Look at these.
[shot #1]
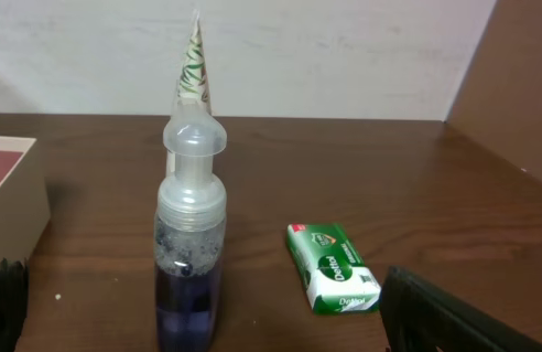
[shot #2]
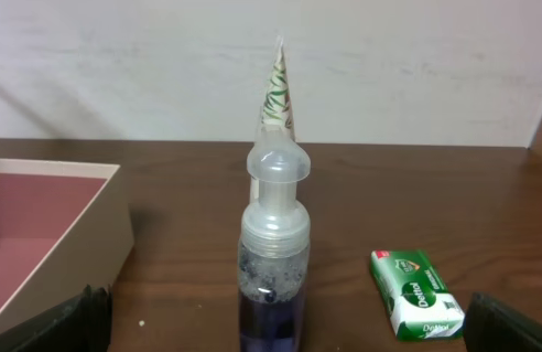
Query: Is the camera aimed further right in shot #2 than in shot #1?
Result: No.
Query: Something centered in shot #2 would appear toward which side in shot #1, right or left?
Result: Left.
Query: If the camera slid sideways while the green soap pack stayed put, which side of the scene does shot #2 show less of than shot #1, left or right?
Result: Right.
